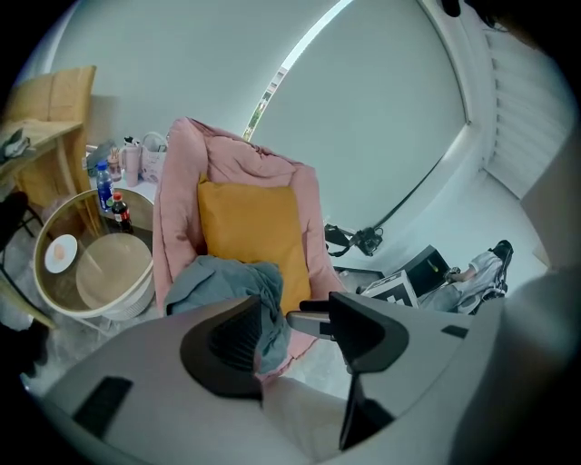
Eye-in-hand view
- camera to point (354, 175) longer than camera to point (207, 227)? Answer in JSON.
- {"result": true}
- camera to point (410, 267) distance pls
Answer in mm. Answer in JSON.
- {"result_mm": 1474}
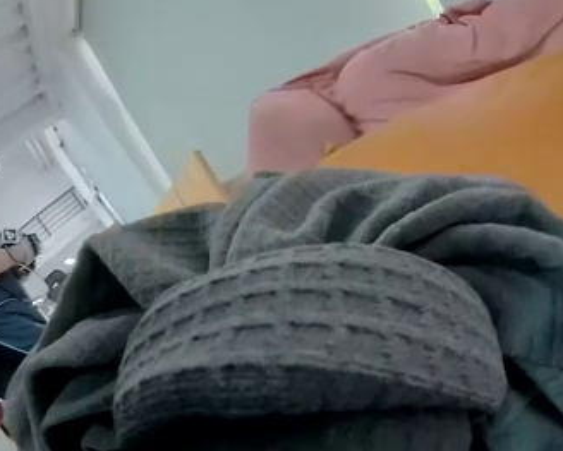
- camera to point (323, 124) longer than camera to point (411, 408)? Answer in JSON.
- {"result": true}
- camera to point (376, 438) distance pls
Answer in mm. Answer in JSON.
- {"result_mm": 53}
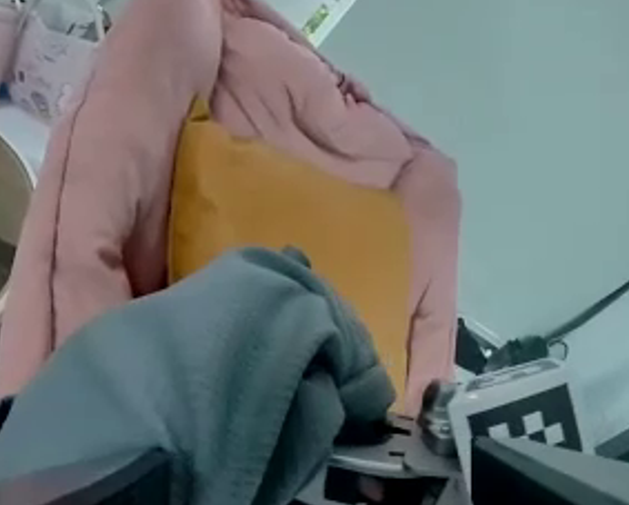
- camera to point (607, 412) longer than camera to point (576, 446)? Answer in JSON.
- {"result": true}
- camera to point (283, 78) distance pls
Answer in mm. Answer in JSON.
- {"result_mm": 403}
